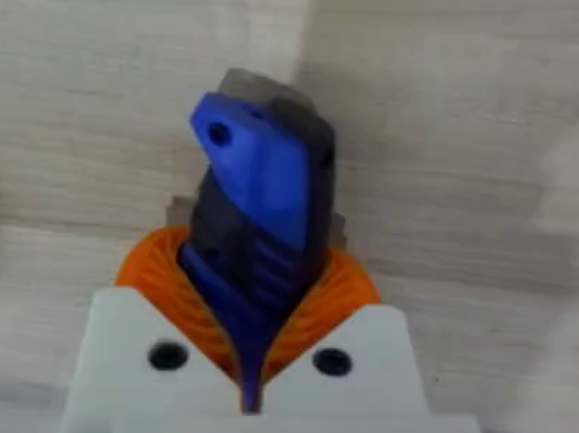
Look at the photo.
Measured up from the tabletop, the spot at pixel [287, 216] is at 48 mm.
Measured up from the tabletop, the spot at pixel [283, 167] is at 50 mm.
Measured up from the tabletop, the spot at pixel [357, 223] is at 0 mm.
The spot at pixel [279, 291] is 52 mm above the tabletop.
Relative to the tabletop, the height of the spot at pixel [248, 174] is 49 mm.
